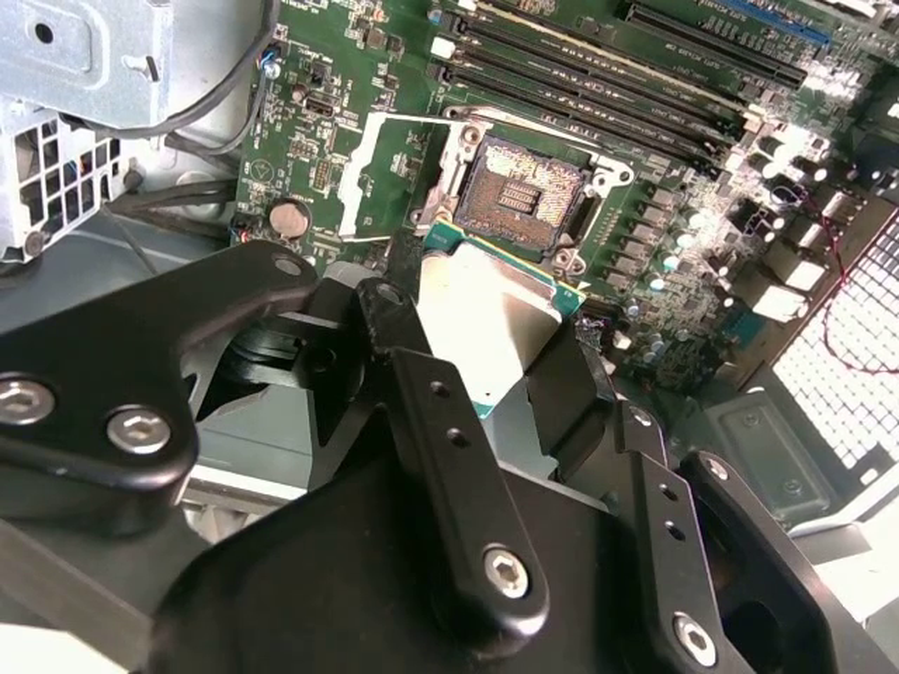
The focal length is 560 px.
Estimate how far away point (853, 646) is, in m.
0.08
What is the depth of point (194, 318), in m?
0.08
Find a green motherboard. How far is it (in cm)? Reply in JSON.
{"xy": [635, 146], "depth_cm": 27.7}
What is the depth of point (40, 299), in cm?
25.1
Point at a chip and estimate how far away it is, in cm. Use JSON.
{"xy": [523, 193], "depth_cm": 29.0}
